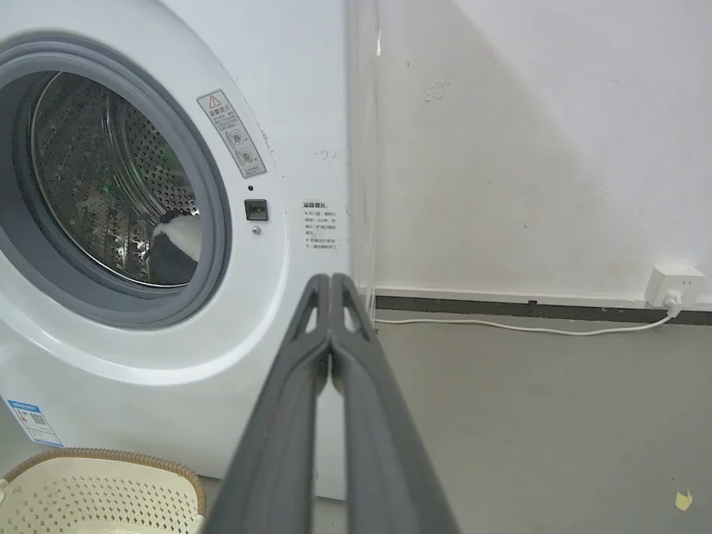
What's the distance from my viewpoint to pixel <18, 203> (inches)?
Its depth is about 16.8 in.

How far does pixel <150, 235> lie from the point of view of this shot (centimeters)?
It's 60.1 cm away.

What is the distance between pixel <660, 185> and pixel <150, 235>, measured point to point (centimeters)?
~100.8 cm

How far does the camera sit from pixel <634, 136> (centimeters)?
Depth: 74.7 cm.

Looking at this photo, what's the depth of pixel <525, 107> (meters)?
About 0.741 m.

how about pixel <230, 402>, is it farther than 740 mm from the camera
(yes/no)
no

